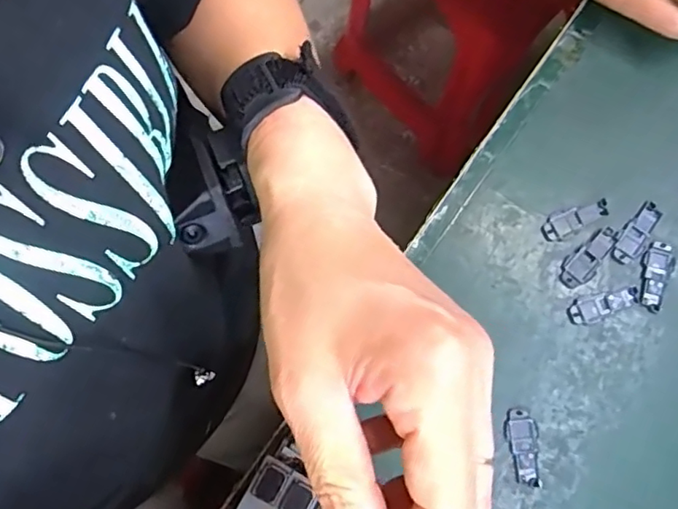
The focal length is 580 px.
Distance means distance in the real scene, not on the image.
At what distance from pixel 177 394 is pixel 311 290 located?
165 mm

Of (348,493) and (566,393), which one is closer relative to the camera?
(348,493)

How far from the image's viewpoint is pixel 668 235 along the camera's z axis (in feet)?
1.095

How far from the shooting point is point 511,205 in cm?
33.9

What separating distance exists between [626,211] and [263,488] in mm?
251

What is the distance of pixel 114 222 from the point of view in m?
0.192

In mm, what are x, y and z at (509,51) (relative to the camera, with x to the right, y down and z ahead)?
(215, -256, 731)

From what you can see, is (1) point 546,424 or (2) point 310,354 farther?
(1) point 546,424

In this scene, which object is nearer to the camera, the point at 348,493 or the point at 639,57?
the point at 348,493

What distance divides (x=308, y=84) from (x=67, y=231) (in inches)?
4.36

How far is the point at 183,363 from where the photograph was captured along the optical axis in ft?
0.971

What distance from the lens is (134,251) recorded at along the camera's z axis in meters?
0.205

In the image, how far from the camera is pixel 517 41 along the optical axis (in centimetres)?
71.5

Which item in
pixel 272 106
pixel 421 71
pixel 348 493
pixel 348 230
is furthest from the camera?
pixel 421 71

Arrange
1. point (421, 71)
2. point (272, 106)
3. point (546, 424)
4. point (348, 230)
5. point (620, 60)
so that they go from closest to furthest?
point (348, 230) < point (272, 106) < point (546, 424) < point (620, 60) < point (421, 71)

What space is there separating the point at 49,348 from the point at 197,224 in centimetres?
7.6

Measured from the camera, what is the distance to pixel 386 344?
0.167 m

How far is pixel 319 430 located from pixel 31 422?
107mm

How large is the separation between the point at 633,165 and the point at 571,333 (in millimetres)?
108

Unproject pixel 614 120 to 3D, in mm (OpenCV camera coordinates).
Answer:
(166, -81, 349)

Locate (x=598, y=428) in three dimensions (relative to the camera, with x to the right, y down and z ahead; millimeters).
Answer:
(142, 95, 316)

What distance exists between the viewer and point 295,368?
182mm

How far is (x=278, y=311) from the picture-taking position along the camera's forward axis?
7.47 inches
